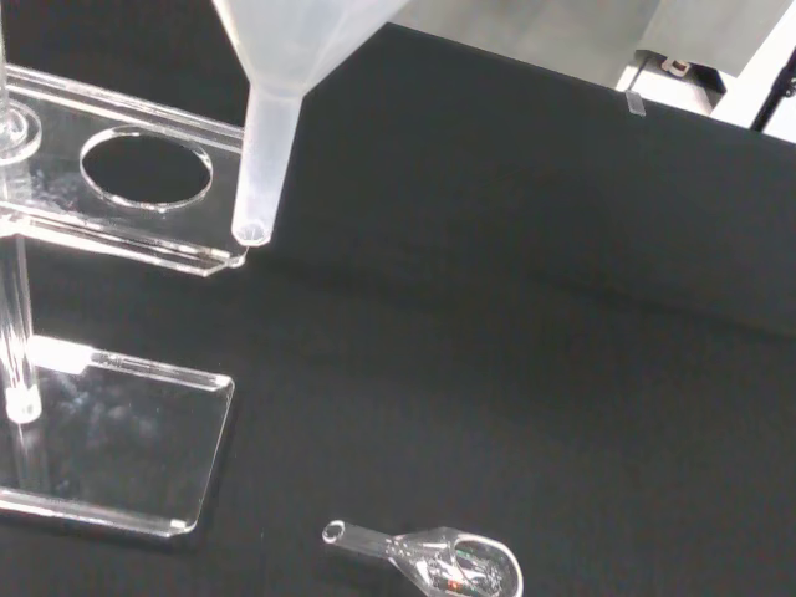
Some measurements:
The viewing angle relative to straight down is 46°.
